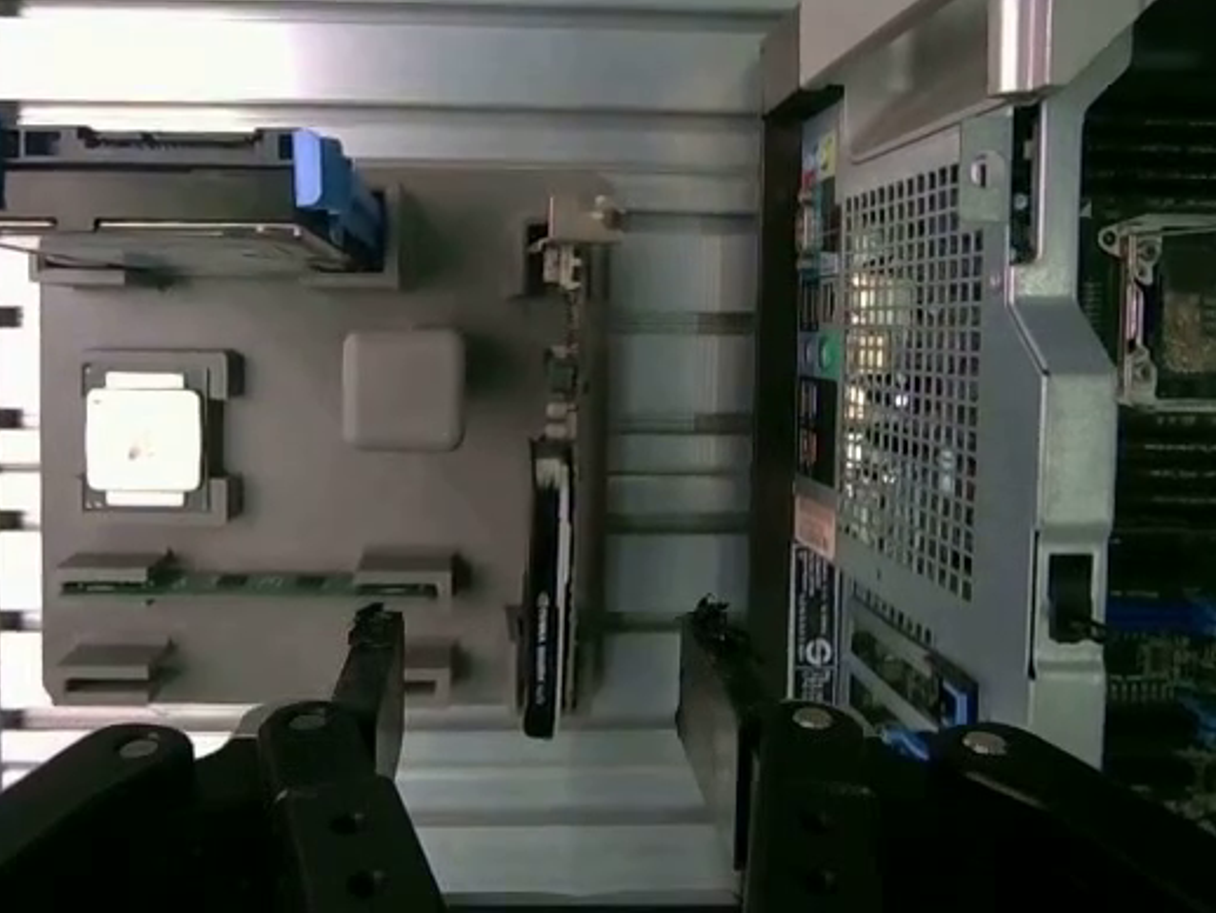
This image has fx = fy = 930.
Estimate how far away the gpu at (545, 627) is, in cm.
29.5
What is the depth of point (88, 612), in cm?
35.4
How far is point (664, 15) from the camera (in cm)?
36.2
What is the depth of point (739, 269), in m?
0.37
